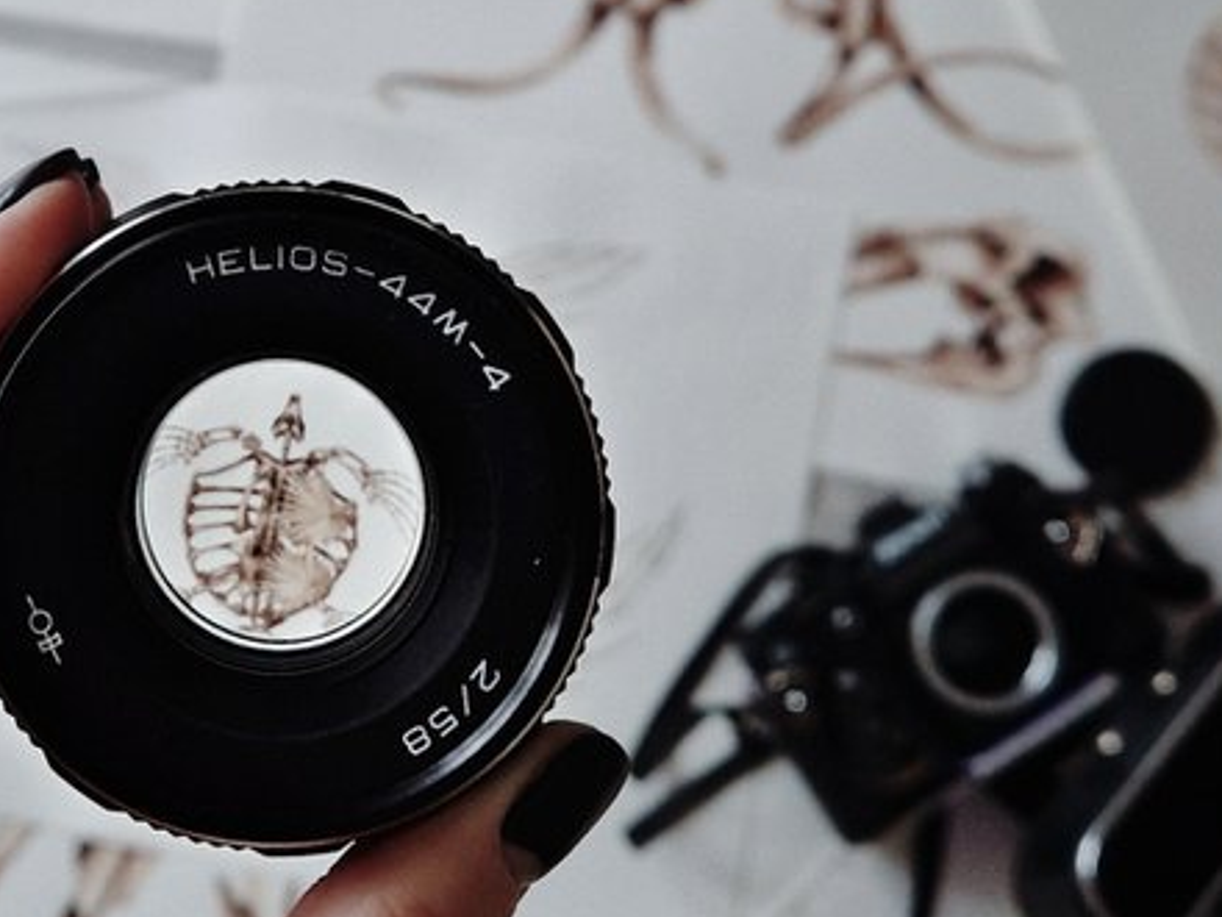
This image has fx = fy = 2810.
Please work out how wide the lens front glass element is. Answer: 27 mm
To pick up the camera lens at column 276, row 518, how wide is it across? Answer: 61 mm
